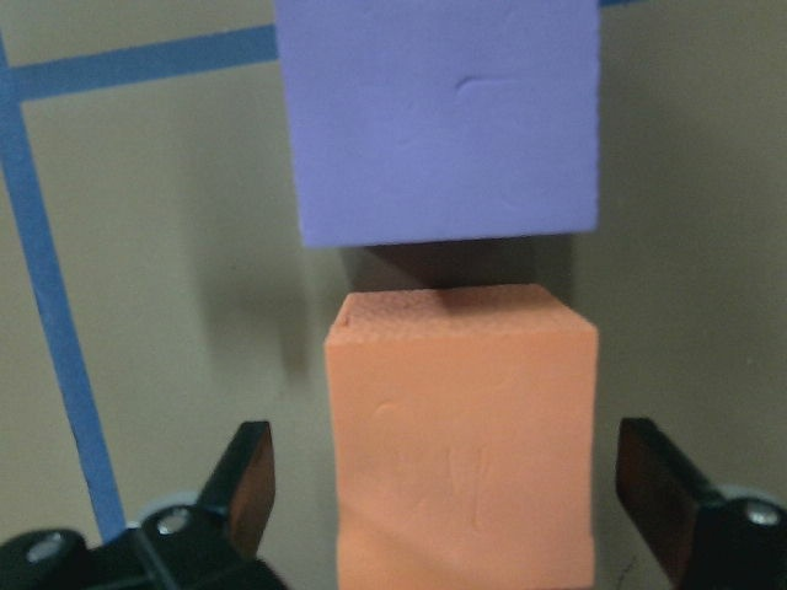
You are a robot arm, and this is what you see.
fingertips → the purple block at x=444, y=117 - 3.4 inches
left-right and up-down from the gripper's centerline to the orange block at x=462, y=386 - right: 0.1 inches / up: 1.0 inches
